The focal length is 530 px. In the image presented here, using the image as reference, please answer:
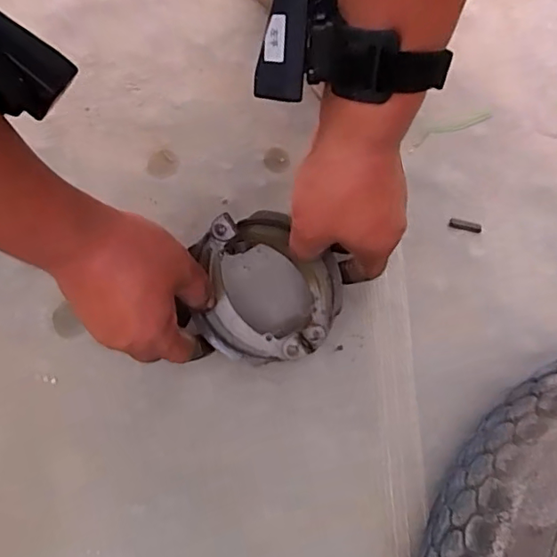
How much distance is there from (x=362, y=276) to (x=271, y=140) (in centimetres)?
19.3

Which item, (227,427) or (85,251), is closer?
(85,251)

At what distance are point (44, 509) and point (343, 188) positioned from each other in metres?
0.308

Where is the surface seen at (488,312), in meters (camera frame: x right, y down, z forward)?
(0.173, 0.028, 0.444)

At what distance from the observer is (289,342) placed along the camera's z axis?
0.388 m

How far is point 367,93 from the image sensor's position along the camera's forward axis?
28.6 cm

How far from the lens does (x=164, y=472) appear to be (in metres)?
0.389

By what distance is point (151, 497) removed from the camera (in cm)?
38.3

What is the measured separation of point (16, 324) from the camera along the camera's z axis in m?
0.428

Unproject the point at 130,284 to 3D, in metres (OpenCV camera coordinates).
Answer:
(-0.087, 0.003, 0.307)

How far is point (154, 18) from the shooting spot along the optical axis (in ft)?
1.898

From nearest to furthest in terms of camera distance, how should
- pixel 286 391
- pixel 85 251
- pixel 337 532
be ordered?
1. pixel 85 251
2. pixel 337 532
3. pixel 286 391

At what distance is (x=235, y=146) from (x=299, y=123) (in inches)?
2.69

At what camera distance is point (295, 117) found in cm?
52.8

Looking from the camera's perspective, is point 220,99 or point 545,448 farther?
point 220,99

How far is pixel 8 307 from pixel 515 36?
569 mm

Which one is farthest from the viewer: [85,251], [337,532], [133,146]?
[133,146]

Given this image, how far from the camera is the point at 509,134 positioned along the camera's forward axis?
519mm

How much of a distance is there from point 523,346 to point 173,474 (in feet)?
0.953

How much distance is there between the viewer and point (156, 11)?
0.582 meters

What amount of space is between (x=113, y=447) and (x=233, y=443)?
0.298ft

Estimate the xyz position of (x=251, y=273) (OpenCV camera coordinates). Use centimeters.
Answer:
(-2.3, -0.4, 45.5)

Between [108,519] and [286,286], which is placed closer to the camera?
[108,519]
